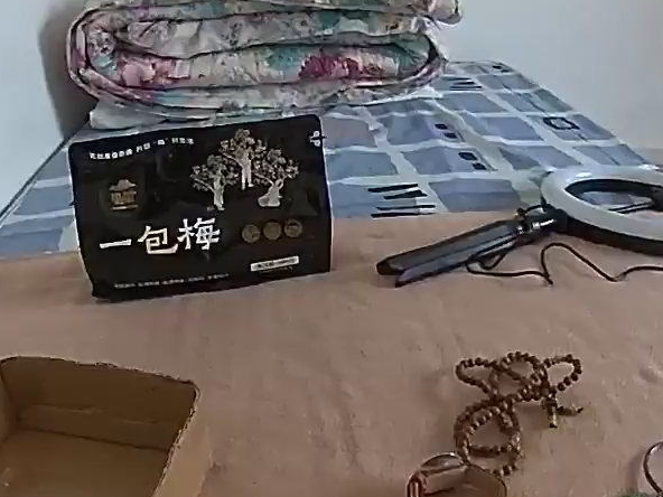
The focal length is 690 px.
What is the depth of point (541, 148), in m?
1.020
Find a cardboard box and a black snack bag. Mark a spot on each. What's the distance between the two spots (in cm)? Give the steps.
Cardboard box: at (78, 462), depth ≈ 44.8 cm
Black snack bag: at (178, 209), depth ≈ 62.2 cm
Offset in the image plane ≈ 20.7 cm
Depth offset = 62.2 - 44.8 = 17.4 cm
Distance = √(offset in the image plane² + depth offset²) = √(20.7² + 17.4²) = 27.0 cm
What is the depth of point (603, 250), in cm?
67.1
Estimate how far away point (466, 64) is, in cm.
162.3
